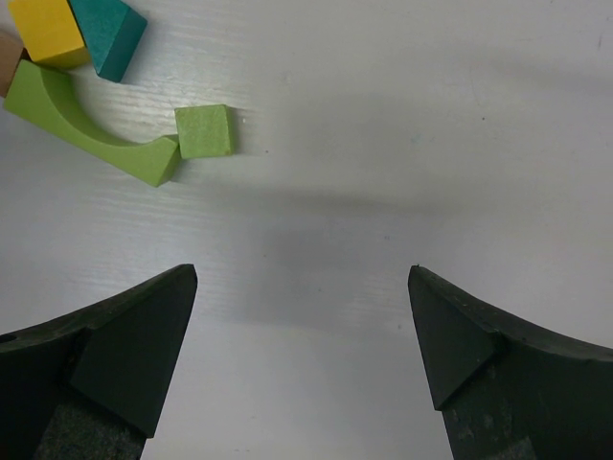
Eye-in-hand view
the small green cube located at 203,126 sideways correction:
Left: 4.8 centimeters
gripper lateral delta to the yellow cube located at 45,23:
Left: 11.2 centimeters
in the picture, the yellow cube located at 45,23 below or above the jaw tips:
Above
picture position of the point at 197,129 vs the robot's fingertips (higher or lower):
Higher
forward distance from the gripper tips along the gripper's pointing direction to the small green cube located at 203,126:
7.0 centimeters
